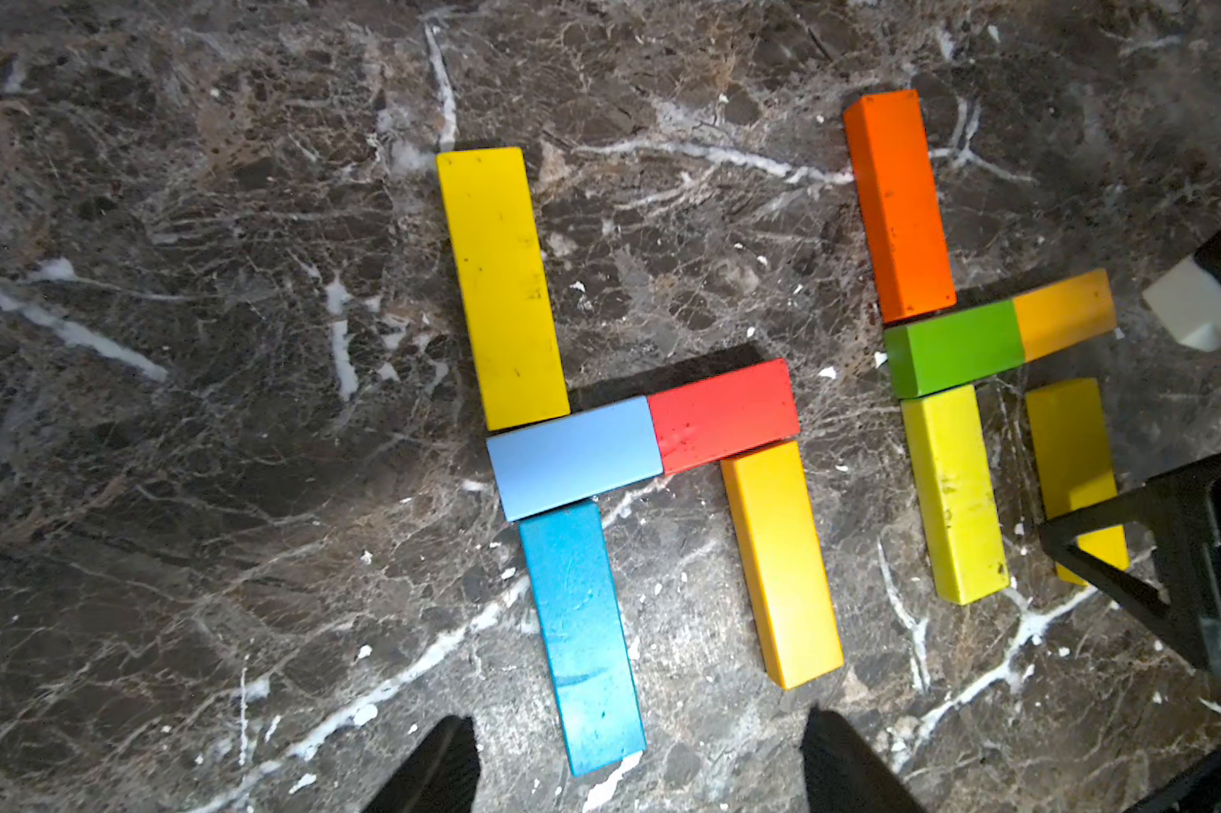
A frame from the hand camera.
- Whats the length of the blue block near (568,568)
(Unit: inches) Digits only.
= 3.5
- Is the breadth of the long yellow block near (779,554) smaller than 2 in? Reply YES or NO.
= YES
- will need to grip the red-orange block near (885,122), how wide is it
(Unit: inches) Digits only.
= 1.3
